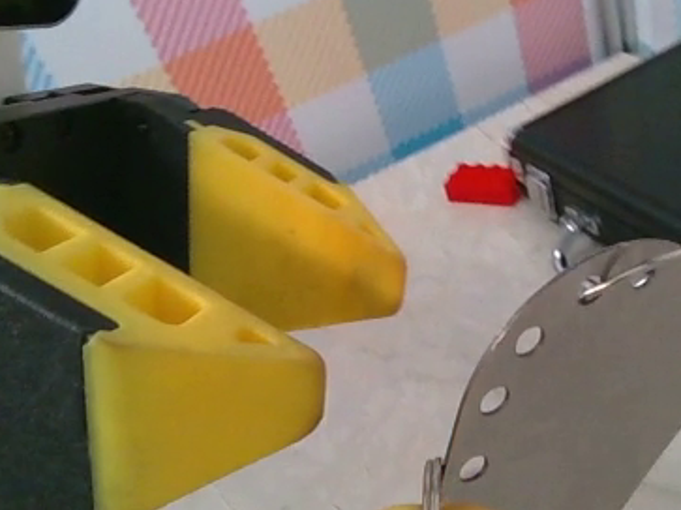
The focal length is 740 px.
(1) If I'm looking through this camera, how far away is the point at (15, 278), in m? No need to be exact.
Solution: 0.11
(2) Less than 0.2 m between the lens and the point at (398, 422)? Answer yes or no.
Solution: no
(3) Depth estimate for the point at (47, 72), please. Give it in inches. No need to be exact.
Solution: 26
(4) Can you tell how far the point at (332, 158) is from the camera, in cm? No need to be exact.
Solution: 78
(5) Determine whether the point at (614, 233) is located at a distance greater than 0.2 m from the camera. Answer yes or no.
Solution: yes
